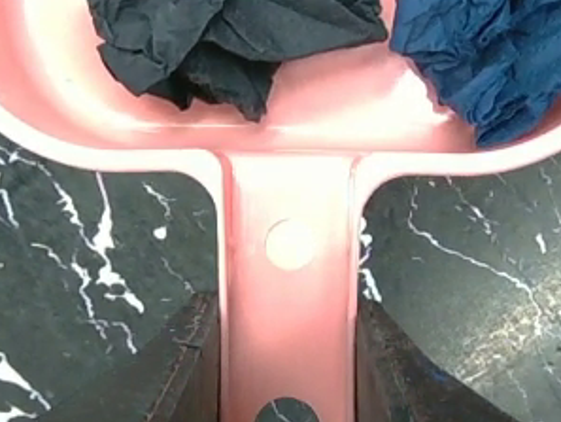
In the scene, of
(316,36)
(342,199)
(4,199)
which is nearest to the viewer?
(342,199)

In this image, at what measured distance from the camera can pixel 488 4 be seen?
0.482ft

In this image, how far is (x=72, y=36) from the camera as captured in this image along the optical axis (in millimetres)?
164

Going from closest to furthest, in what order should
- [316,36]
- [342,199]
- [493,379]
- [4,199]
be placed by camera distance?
1. [342,199]
2. [316,36]
3. [493,379]
4. [4,199]

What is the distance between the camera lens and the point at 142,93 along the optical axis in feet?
0.520

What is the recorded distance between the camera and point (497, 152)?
0.131 m

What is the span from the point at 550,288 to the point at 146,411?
25.6 cm

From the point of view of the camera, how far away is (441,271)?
0.314m

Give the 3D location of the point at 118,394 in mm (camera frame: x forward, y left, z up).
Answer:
(92, 20, -23)

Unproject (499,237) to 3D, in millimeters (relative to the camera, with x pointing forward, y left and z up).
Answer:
(311, -93, -11)

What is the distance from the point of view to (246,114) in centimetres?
16.0

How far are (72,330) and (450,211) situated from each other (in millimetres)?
175

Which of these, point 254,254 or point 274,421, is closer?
point 254,254

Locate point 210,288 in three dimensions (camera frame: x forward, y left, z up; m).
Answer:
(0.326, 0.031, -0.034)

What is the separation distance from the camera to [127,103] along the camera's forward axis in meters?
0.163

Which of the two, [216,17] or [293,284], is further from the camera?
[216,17]

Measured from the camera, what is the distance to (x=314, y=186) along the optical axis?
137mm

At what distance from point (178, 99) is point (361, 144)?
0.041m

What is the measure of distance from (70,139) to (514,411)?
24.0 cm

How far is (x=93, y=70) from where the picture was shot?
6.43 inches

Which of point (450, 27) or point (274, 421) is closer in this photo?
point (450, 27)

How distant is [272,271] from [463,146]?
48mm

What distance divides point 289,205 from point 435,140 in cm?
3.8
